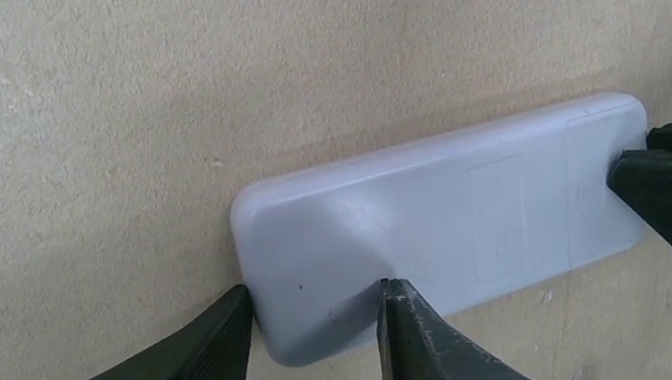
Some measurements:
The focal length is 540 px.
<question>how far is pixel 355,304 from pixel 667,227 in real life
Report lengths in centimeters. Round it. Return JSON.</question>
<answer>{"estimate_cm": 9}</answer>
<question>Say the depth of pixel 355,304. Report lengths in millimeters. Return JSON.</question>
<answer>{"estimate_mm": 147}</answer>
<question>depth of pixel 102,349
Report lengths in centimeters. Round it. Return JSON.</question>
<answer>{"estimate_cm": 15}</answer>
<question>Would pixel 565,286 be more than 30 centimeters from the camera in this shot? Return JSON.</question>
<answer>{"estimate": false}</answer>
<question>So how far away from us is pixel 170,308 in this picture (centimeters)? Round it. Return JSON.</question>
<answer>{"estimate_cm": 15}</answer>
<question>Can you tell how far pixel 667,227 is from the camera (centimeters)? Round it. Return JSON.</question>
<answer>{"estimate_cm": 15}</answer>
